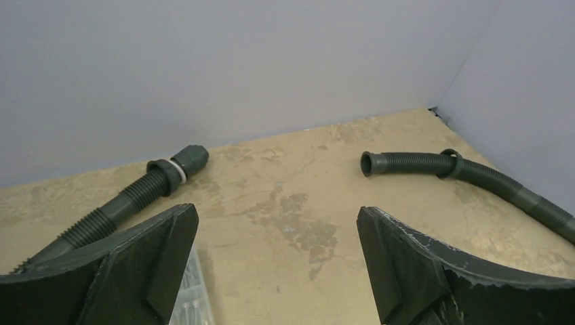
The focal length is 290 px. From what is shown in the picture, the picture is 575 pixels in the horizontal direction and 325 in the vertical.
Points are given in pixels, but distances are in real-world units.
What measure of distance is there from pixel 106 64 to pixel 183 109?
14.0 centimetres

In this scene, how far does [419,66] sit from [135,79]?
0.641m

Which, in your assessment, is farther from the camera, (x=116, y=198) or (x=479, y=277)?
(x=116, y=198)

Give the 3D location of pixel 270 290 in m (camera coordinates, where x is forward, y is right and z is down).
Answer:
(0.444, -0.032, 0.194)

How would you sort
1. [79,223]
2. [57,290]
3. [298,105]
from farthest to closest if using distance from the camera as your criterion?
1. [298,105]
2. [79,223]
3. [57,290]

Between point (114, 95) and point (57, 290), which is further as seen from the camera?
point (114, 95)

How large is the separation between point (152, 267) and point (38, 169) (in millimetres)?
553

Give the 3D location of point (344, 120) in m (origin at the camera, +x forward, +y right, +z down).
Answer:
(0.759, 0.137, -0.113)

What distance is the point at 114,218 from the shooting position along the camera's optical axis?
0.442m

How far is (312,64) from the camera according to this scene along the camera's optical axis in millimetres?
589

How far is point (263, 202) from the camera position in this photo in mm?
553

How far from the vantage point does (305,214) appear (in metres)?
0.549

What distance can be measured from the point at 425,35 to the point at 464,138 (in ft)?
1.144

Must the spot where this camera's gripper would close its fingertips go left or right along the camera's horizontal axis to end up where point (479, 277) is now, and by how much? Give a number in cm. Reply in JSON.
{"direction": "right", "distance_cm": 4.9}

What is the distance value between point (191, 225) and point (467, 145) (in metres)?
0.820

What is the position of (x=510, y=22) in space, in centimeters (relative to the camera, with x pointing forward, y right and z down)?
(67.9, 51.5, -33.3)

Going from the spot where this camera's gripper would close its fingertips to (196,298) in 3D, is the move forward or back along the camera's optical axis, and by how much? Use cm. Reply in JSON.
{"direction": "forward", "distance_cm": 23.6}

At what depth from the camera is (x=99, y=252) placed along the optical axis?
84 mm

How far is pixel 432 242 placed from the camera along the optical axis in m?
0.098

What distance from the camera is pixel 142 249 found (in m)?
0.097

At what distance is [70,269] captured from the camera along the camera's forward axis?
0.070 m

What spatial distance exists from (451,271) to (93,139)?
583 mm

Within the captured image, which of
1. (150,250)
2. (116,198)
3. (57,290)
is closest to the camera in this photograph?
(57,290)

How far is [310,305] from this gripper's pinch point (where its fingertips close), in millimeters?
347

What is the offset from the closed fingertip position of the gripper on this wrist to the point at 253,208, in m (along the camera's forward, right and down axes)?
(0.392, -0.061, 0.059)

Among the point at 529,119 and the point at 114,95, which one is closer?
the point at 114,95

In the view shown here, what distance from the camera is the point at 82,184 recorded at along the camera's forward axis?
51.9 centimetres
